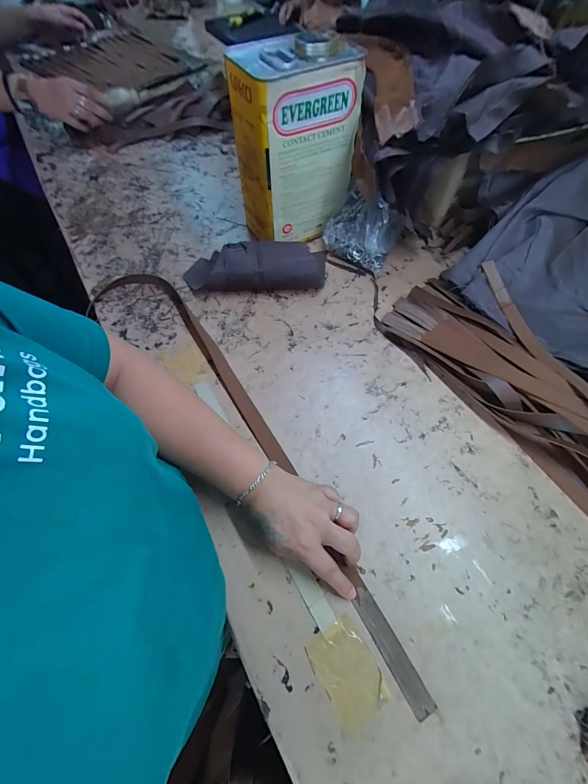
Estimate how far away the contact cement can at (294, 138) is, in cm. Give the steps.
Edges: (294, 34), (294, 241)
Real size ≈ 31.8 cm
Size in pixels = 241 - 34 = 207 px
Focal length ≈ 320 px
Depth = focal length · real size / size in pixels = 320 · 31.8 / 207 = 49.2 cm
